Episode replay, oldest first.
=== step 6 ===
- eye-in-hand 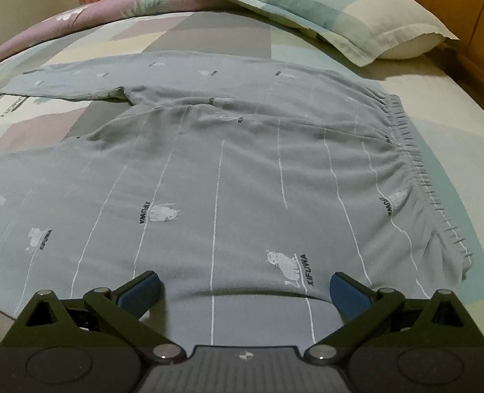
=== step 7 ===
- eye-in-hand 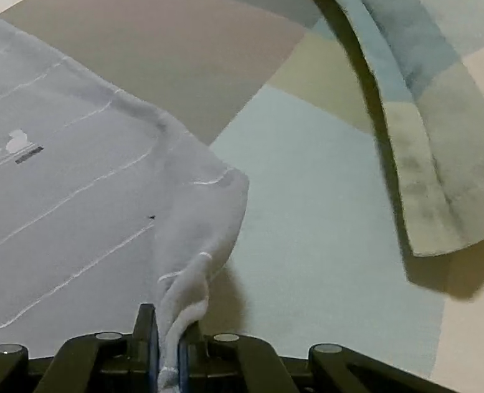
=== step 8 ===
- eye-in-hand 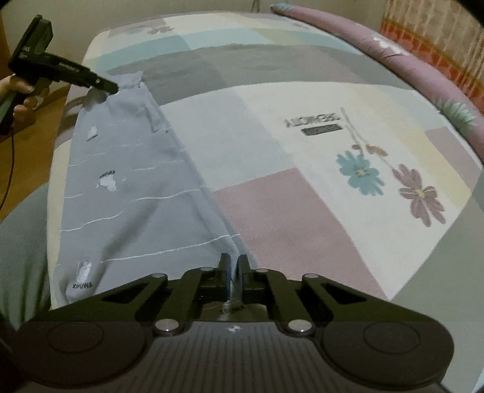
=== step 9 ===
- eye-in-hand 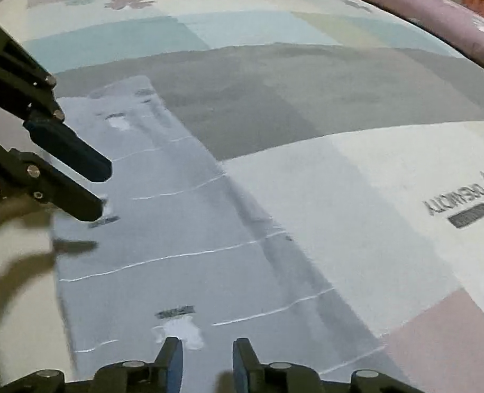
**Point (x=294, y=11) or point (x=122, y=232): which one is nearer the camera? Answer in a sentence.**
Weighing point (x=294, y=11) against point (x=122, y=232) for camera distance, the nearer is point (x=122, y=232).

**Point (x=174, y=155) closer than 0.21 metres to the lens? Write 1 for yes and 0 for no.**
0

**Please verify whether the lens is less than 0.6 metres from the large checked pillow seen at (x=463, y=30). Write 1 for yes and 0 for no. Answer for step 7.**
1

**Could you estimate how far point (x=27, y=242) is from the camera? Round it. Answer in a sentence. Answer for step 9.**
By my estimate, point (x=27, y=242) is 0.22 metres from the camera.

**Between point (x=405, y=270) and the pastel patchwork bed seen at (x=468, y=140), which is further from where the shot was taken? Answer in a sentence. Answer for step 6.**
Comparing how far the pastel patchwork bed seen at (x=468, y=140) and point (x=405, y=270) are from the camera, the farther is the pastel patchwork bed seen at (x=468, y=140).

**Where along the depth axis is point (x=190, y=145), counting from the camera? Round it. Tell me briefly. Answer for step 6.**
The range from the camera to point (x=190, y=145) is 0.22 metres.

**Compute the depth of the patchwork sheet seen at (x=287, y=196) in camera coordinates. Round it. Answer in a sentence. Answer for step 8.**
By my estimate, the patchwork sheet seen at (x=287, y=196) is 0.22 metres from the camera.

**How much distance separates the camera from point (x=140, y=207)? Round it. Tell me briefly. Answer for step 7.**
Point (x=140, y=207) sits 0.24 metres from the camera.

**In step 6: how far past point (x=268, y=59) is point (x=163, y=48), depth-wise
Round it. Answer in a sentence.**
Measured from the camera, point (x=163, y=48) sits behind point (x=268, y=59) by 0.06 metres.

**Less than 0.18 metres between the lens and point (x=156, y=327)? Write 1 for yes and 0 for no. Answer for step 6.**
1

